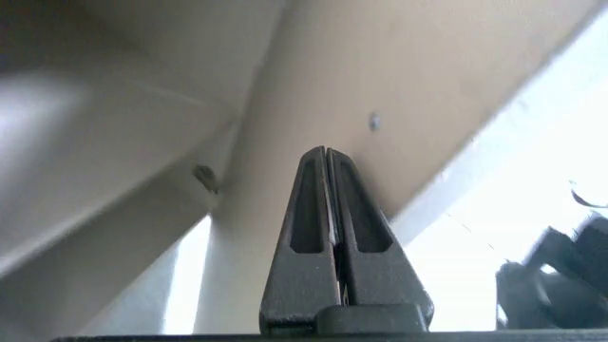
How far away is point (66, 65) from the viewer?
1.477 ft

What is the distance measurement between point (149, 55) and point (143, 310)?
0.493 m

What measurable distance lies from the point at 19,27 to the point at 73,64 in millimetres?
94

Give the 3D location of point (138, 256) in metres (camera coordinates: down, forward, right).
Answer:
(0.157, 0.591, -0.315)

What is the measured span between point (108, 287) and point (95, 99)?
12.67 inches

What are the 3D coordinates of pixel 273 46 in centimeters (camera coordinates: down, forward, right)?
(-17.6, 42.3, -4.0)

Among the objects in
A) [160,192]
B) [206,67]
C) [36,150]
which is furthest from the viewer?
[160,192]

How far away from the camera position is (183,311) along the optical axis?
666 millimetres

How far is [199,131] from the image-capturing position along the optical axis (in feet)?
1.589

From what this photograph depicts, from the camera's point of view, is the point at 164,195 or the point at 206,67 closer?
the point at 206,67

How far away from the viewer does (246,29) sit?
44.0cm

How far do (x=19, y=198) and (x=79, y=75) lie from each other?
0.218 metres

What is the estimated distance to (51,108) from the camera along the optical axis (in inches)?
15.56

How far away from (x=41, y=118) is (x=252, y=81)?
27.5 centimetres

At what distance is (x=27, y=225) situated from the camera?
0.302 m

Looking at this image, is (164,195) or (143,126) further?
(164,195)

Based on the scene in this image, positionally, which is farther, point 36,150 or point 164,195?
point 164,195

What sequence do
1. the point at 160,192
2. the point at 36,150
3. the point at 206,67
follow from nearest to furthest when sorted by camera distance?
the point at 36,150 < the point at 206,67 < the point at 160,192

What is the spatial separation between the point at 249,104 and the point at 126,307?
0.464m

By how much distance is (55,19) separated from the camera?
0.495 metres

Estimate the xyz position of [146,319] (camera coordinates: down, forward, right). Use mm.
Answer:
(292, 622, -315)

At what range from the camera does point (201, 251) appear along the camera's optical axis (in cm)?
72.5

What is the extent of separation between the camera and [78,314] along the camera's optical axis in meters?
0.491
